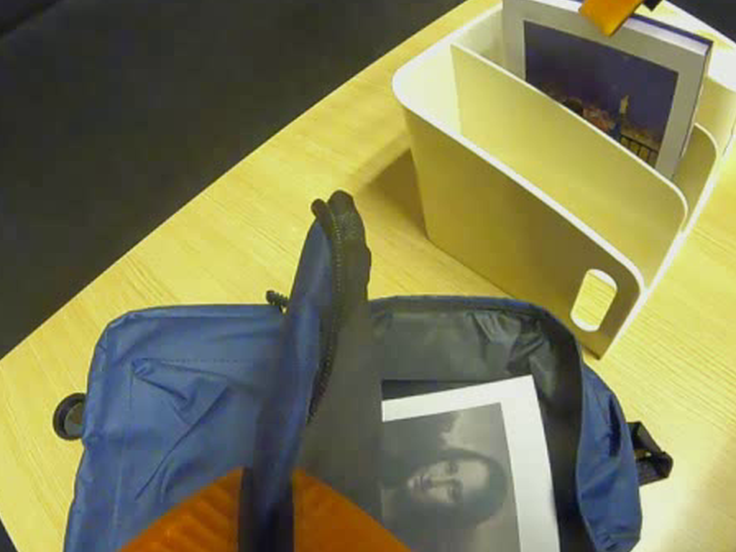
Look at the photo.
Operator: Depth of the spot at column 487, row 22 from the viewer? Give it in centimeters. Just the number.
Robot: 41.2
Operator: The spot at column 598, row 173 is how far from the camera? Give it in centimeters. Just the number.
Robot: 39.0
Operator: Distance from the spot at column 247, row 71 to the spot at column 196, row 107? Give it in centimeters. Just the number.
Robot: 7.4
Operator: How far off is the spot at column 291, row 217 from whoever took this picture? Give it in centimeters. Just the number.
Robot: 56.2
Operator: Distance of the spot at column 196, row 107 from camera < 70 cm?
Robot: yes
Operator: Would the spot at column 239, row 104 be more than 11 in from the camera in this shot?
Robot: yes
